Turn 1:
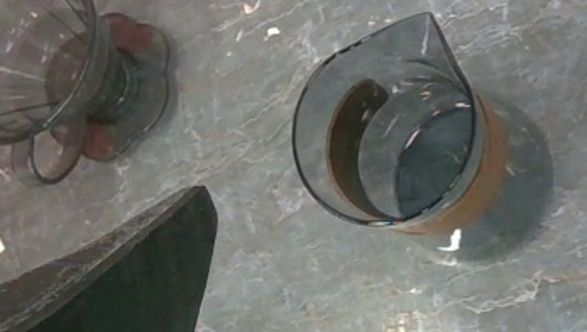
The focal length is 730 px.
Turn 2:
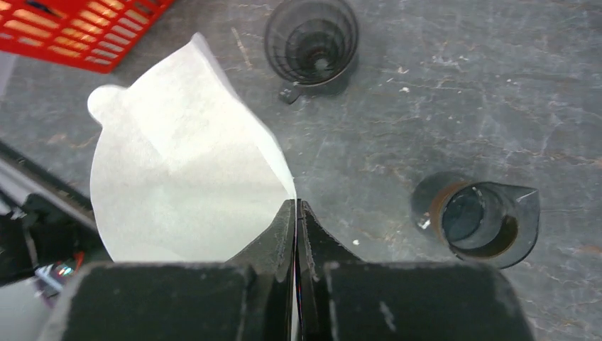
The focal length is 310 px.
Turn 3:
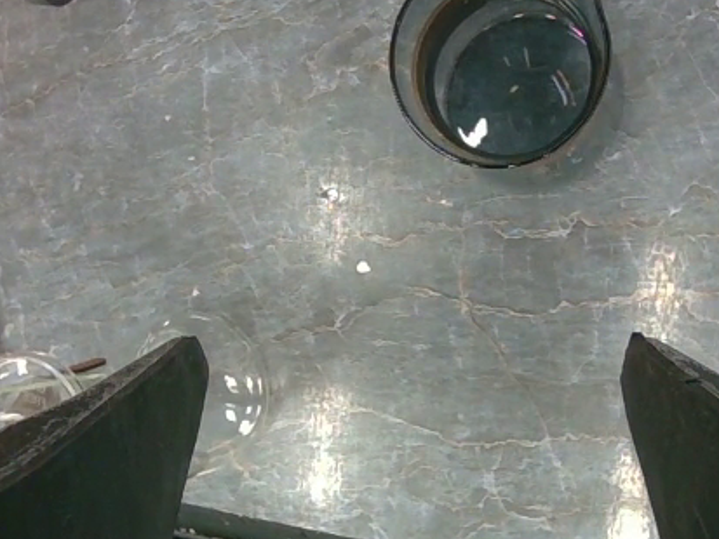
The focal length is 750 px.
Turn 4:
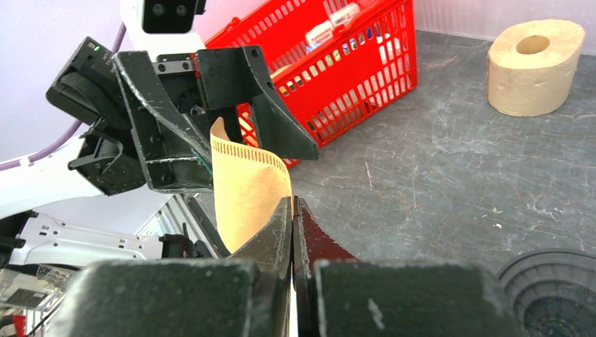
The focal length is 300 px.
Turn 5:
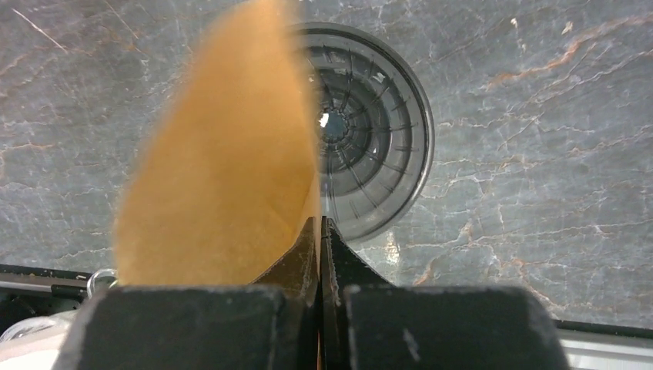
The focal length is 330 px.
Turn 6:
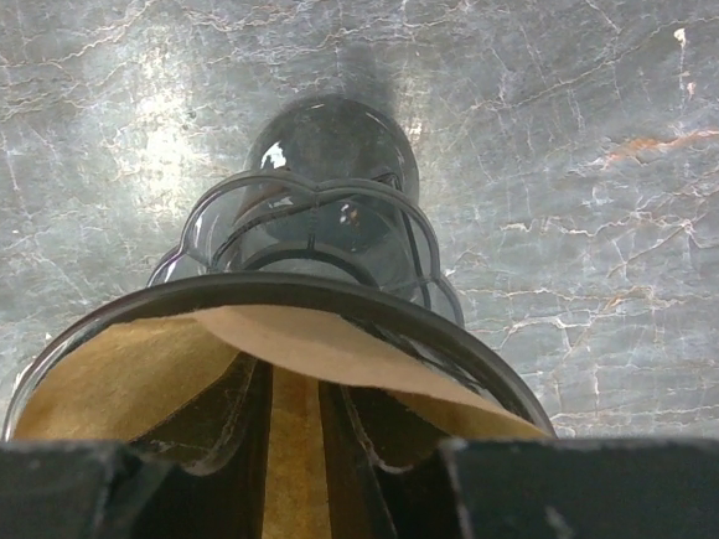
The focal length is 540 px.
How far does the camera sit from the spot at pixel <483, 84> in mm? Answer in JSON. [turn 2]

{"answer_mm": 366}

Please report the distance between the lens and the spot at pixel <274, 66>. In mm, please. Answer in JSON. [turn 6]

{"answer_mm": 257}

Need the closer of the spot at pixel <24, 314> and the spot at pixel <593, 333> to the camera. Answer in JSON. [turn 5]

{"answer": "spot at pixel <593, 333>"}

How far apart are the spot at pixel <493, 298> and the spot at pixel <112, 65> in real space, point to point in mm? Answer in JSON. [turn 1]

{"answer_mm": 253}

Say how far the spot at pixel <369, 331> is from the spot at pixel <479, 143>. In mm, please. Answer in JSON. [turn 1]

{"answer_mm": 168}

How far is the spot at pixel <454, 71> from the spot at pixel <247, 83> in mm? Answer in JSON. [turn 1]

{"answer_mm": 212}

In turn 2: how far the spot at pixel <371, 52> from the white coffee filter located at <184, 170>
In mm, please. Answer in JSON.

{"answer_mm": 342}

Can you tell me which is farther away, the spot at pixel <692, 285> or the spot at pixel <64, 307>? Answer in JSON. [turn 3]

{"answer": "spot at pixel <64, 307>"}

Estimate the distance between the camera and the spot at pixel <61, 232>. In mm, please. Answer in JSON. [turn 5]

{"answer_mm": 449}

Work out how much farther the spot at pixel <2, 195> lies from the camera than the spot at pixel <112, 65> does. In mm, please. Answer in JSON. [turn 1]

{"answer_mm": 84}

